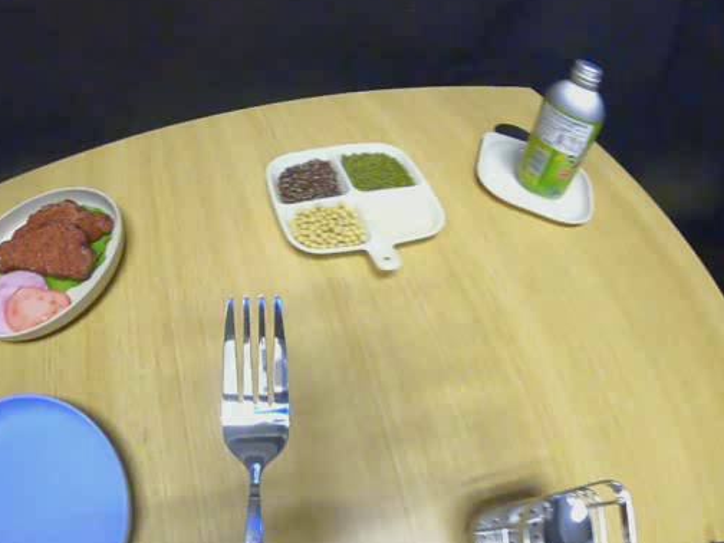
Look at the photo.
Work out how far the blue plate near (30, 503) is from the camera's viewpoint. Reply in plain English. Along the camera's viewing axis, the blue plate near (30, 503) is 25.9 cm out.
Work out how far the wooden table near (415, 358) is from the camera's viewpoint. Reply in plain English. Along the camera's viewing axis, the wooden table near (415, 358) is 37.2 cm out.
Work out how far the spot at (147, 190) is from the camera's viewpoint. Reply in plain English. Along the camera's viewing axis, the spot at (147, 190) is 49.9 cm out.
